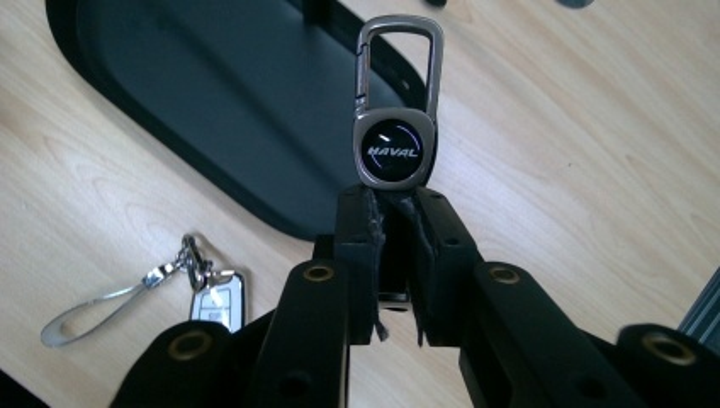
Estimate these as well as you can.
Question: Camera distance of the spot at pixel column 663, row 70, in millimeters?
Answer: About 318 millimeters

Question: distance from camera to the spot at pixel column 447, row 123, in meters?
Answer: About 0.296 meters

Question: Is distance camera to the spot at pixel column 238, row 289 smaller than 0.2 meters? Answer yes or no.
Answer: No

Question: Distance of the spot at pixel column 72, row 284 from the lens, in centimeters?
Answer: About 26.2 centimeters

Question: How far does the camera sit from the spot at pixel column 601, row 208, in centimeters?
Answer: About 30.6 centimeters

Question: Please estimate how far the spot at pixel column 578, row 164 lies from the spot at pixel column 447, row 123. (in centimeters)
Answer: About 11.6 centimeters

